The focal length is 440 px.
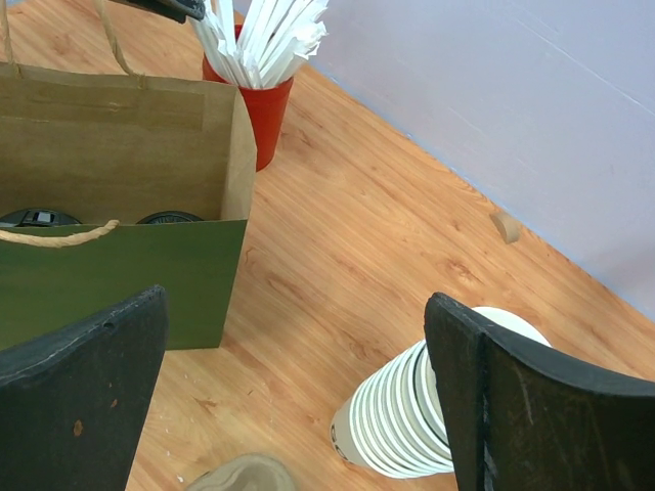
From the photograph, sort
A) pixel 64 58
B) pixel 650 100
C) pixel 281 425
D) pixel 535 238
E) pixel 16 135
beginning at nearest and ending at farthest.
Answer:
pixel 16 135 < pixel 281 425 < pixel 650 100 < pixel 64 58 < pixel 535 238

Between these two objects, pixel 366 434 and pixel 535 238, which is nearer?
pixel 366 434

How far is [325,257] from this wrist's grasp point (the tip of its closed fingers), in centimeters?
42.5

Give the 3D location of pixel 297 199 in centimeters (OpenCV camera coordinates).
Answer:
(-4.2, -6.2, 60.4)

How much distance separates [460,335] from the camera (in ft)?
0.361

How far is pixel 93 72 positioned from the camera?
1.989 ft

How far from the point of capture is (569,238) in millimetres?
676

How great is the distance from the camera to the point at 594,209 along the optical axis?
2.045 feet

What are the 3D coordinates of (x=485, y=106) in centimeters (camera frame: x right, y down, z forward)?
(22.0, -19.3, 61.6)

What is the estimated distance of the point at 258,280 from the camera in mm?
533

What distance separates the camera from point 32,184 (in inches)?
13.78

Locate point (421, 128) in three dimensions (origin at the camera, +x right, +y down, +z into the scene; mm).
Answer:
(148, -185, 698)

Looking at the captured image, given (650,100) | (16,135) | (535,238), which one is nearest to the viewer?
(16,135)

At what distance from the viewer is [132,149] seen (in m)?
0.341

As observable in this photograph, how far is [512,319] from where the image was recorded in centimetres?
28.4

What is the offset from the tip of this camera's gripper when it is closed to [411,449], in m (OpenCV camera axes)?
(0.068, 0.122, 0.151)

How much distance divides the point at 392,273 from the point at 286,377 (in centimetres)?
20.1

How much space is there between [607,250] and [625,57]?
0.281 m

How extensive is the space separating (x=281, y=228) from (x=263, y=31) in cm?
23.8

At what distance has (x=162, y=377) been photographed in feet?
1.484

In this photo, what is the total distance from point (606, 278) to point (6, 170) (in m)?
0.773

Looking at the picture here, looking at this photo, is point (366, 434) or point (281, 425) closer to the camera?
point (366, 434)

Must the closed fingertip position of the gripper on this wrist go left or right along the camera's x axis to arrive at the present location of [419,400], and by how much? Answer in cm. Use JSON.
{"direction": "right", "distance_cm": 6.8}

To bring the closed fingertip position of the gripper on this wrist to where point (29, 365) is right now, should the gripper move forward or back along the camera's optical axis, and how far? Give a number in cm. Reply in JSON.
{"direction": "back", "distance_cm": 7.0}

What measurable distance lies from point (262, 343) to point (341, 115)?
0.391m

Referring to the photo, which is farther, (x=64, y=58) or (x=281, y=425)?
(x=64, y=58)

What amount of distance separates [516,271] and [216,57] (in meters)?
0.501
